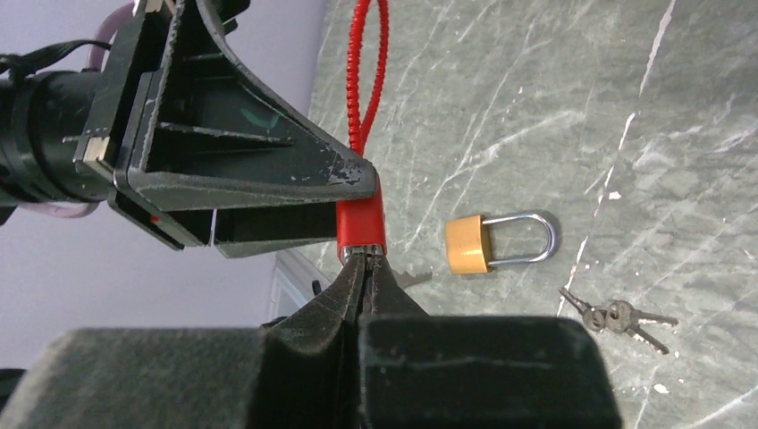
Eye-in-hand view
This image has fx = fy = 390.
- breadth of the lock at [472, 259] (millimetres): 46
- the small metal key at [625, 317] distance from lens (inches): 11
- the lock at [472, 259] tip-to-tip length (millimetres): 114
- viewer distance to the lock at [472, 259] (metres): 0.38
